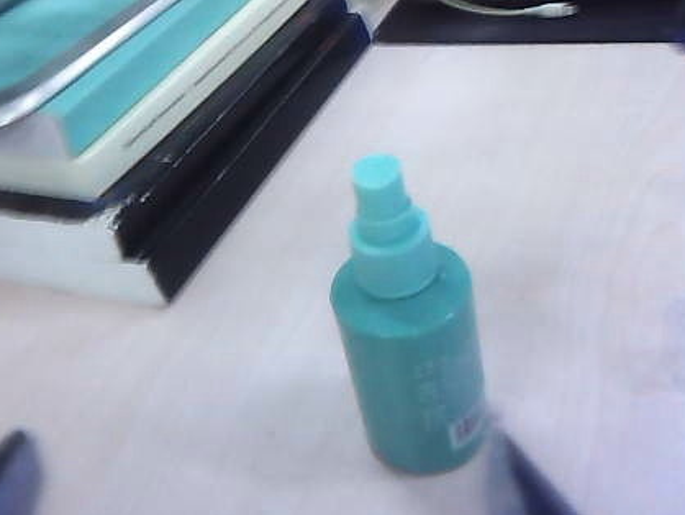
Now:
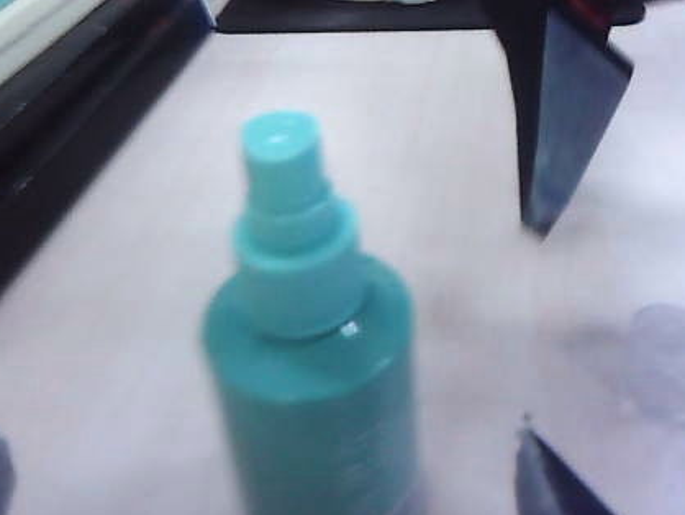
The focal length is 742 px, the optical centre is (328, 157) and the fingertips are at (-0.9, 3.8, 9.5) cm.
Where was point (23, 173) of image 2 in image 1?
[223, 166]
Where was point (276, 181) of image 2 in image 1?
[374, 199]
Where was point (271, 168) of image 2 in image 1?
[370, 191]
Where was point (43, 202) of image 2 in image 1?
[237, 187]
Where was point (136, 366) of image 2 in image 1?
[297, 311]
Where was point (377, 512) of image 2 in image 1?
[448, 419]
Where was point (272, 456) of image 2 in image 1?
[374, 374]
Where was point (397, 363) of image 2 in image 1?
[459, 317]
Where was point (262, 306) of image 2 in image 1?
[367, 277]
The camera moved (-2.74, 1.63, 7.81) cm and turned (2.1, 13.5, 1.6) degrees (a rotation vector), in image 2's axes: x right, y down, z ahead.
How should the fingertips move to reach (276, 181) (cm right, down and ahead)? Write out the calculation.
In image 1: (374, 199)
Lens distortion: small
Corrected for the turn = (374, 199) rotated by (-2.1, -13.5, -1.6) degrees = (199, 228)
Shift in x = 199 - 276 = -77 px
Pixels from centre = 199 - 328 = -129 px
Depth = (focal length * move right - pixels from centre * move ahead) / shift = (742 * (-2.74) - (-129) * 7.81) / (-77) = (-2033.08 - (-1007.49)) / (-77) = -1025.59 / (-77) = 13.3 cm
Right of the camera = (x - centre x) * depth / focal length = (276 - 328) * 13.3 / 742 = -0.9 cm
Down from the camera = (y - centre y) * depth / focal length = (181 - 157) * 13.3 / 742 = 0.4 cm
Offset = (right, down, depth) - fingertips = (-0.9, 0.4, 13.3) - (-0.9, 3.8, 9.5) = (0.0, -3.4, 3.8) cm
If I closed now, would that point be between the fingertips? no
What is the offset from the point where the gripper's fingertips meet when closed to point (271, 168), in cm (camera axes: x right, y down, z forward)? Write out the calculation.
In image 1: (370, 191)
Lens distortion: small
Corrected for the turn = (370, 191) rotated by (-2.1, -13.5, -1.6) degrees = (195, 220)
Shift in x = 195 - 271 = -76 px
Pixels from centre = 195 - 328 = -133 px
Depth = (focal length * move right - pixels from centre * move ahead) / shift = (742 * (-2.74) - (-133) * 7.81) / (-76) = (-2033.08 - (-1038.73)) / (-76) = -994.35 / (-76) = 13.1 cm
Right of the camera = (x - centre x) * depth / focal length = (271 - 328) * 13.1 / 742 = -1.0 cm
Down from the camera = (y - centre y) * depth / focal length = (168 - 157) * 13.1 / 742 = 0.2 cm
Offset = (right, down, depth) - fingertips = (-1.0, 0.2, 13.1) - (-0.9, 3.8, 9.5) = (-0.1, -3.6, 3.6) cm
If I closed now, would that point be between the fingertips? no
